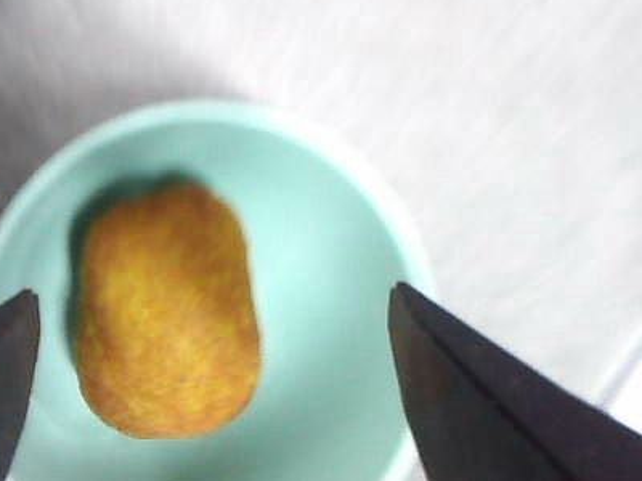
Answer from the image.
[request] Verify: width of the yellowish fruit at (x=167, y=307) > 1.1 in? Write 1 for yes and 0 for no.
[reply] 1
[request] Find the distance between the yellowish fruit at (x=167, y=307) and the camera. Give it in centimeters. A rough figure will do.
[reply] It's about 20 cm away.
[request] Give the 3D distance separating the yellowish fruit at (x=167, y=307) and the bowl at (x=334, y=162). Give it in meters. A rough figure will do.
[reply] About 0.06 m.
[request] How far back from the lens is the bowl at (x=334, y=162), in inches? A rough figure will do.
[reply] The depth is 8 in.
